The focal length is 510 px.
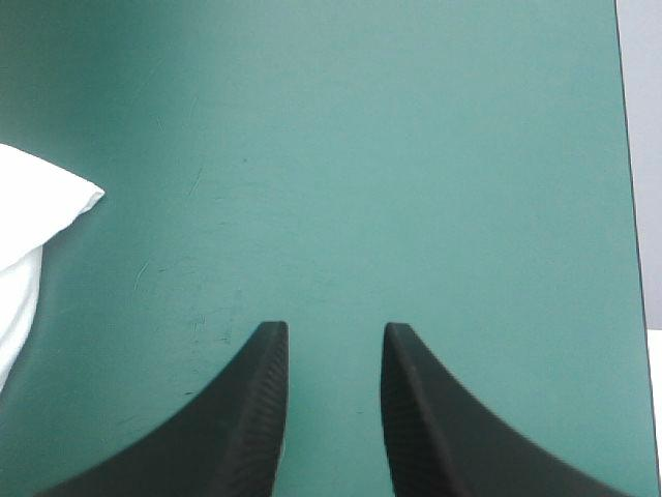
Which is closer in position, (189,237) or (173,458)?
(173,458)

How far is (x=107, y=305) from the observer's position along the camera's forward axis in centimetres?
36.6

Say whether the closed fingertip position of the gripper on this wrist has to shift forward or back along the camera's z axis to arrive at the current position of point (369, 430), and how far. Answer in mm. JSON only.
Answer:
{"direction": "forward", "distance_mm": 243}

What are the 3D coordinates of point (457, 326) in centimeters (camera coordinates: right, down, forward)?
(9.9, 7.9, 39.6)

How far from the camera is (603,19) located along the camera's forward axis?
499mm

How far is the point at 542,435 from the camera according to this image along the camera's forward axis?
0.38 meters

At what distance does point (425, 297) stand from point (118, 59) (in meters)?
0.31

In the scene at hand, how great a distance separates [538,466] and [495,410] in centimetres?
34.6

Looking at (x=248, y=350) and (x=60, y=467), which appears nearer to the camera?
(x=248, y=350)

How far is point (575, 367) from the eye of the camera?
1.304 feet

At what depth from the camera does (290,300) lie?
38.5 cm

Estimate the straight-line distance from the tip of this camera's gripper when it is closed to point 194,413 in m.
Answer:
0.05

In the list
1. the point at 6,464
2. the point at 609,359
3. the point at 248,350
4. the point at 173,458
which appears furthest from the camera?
the point at 609,359

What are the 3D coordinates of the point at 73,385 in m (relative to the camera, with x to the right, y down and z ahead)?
(-0.173, 0.109, 0.349)

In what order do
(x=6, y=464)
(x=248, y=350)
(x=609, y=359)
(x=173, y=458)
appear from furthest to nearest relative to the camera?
(x=609, y=359) → (x=6, y=464) → (x=248, y=350) → (x=173, y=458)

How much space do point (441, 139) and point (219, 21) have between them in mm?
216

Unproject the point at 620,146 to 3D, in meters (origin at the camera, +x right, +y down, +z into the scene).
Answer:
(0.258, -0.070, 0.459)

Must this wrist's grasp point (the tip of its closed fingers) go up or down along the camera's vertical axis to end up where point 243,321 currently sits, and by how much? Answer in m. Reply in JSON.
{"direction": "down", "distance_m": 0.039}

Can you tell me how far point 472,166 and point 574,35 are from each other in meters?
0.18

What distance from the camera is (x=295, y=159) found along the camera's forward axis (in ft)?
1.37

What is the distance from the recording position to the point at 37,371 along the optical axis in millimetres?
348

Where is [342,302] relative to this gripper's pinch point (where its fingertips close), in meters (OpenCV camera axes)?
(0.008, 0.027, 0.267)

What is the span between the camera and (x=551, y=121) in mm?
458

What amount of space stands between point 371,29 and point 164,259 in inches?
10.63

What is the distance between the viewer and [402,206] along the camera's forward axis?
1.371ft

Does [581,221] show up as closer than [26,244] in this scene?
No

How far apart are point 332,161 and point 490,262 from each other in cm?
15.2
